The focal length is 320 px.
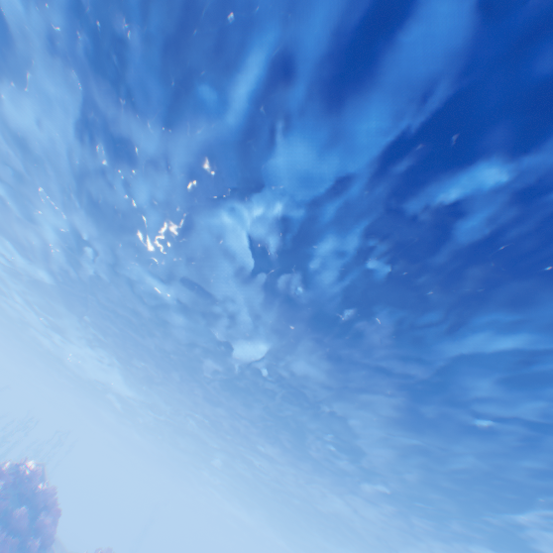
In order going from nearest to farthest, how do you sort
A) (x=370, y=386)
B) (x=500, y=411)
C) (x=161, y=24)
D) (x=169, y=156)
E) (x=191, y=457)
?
1. (x=161, y=24)
2. (x=169, y=156)
3. (x=500, y=411)
4. (x=370, y=386)
5. (x=191, y=457)

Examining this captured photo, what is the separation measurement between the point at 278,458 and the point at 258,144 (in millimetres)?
23299

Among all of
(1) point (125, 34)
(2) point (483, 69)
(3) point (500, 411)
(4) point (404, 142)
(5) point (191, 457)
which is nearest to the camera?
(2) point (483, 69)

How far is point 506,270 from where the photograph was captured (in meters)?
7.93

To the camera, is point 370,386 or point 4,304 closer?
point 370,386

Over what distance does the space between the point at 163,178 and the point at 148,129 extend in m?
1.65

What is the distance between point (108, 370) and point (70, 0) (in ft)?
95.7

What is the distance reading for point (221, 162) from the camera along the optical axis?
30.8ft

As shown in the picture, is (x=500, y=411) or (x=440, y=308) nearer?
(x=440, y=308)

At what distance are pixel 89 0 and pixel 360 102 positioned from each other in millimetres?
7522

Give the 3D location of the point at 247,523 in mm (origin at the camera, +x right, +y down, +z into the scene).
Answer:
(-4801, 39493, 51046)

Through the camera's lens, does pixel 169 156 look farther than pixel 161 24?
Yes

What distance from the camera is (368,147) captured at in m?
7.43

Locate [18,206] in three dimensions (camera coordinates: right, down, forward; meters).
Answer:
(-14.21, -3.84, 16.78)

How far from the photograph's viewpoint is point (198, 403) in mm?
24376

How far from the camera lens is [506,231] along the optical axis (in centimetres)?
737

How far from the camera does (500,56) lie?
5.61 meters

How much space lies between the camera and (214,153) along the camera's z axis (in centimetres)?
929

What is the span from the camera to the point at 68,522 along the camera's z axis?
5172cm

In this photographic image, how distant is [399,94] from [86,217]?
1398cm

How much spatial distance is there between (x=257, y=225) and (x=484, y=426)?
431 inches

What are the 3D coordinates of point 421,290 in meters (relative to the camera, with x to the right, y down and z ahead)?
(4.16, 0.41, 9.33)

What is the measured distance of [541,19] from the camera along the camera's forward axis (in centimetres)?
516
